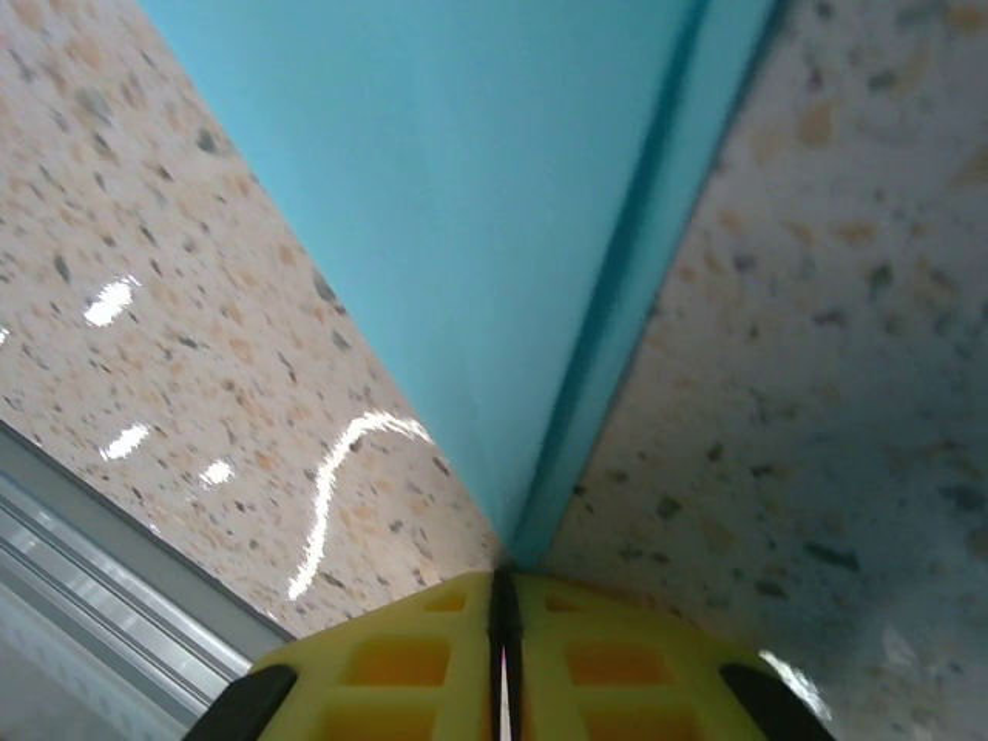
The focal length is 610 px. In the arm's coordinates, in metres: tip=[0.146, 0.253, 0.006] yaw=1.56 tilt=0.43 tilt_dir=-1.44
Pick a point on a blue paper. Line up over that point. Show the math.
Blue paper: pixel (485, 169)
Going straight down, the gripper lands at: (508, 596)
Gap right in the picture: about -0.002 m
Gap up in the picture: about 0.064 m
Picture right, in the arm's axes = (cos(yaw), sin(yaw)) = (cos(1.56), sin(1.56)) = (0.011, 1.000)
Picture up, in the arm's axes = (-sin(yaw), cos(yaw)) = (-1.000, 0.011)
Move = gap right * picture right + gap up * picture up = -0.002 * (0.011, 1.000) + 0.064 * (-1.000, 0.011) = (-0.064, -0.001) m
New position = tip + move = (0.146, 0.253) + (-0.064, -0.001) = (0.082, 0.252) m
Length of the move = sqrt((-0.064)^2 + (-0.001)^2) = 0.064 m
Already lined up (within 0.02 m)? 0.064 >= 0.02, so no
